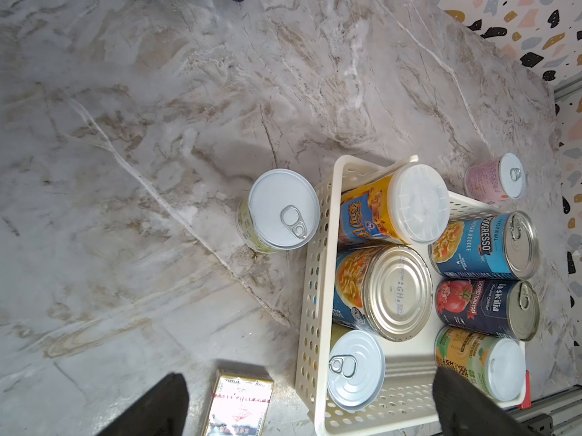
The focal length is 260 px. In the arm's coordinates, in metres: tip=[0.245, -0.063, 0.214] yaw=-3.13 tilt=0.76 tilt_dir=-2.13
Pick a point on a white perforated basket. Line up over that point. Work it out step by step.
White perforated basket: pixel (403, 407)
Going straight down, the gripper lands at: (224, 316)
Offset right in the picture ≈ 0.191 m
Offset up in the picture ≈ -0.099 m
Picture right, in the arm's axes = (cos(yaw), sin(yaw)) = (cos(-3.13), sin(-3.13)) = (-1.000, -0.012)
Picture up, in the arm's axes = (-sin(yaw), cos(yaw)) = (0.012, -1.000)
Move = offset right × picture right + offset up × picture up = 0.191 × (-1.000, -0.012) + (-0.099) × (0.012, -1.000) = (-0.192, 0.097) m
Goal = tip + move = (0.245, -0.063) + (-0.192, 0.097) = (0.053, 0.034) m
Distance to move = √((-0.192)² + 0.097²) = 0.215 m
Lined up before moving (within 0.02 m)? 0.215 ≥ 0.02, so no
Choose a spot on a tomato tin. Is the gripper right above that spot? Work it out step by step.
Tomato tin: pixel (492, 306)
Going straight down, the gripper lands at: (224, 316)
Offset right in the picture ≈ 0.320 m
Offset up in the picture ≈ 0.001 m
Picture right, in the arm's axes = (cos(yaw), sin(yaw)) = (cos(-3.13), sin(-3.13)) = (-1.000, -0.012)
Picture up, in the arm's axes = (-sin(yaw), cos(yaw)) = (0.012, -1.000)
Move = offset right × picture right + offset up × picture up = 0.320 × (-1.000, -0.012) + 0.001 × (0.012, -1.000) = (-0.320, -0.005) m
Goal = tip + move = (0.245, -0.063) + (-0.320, -0.005) = (-0.075, -0.068) m
Distance to move = √((-0.320)² + (-0.005)²) = 0.320 m
Lined up (within 0.02 m)? 0.320 ≥ 0.02, so no
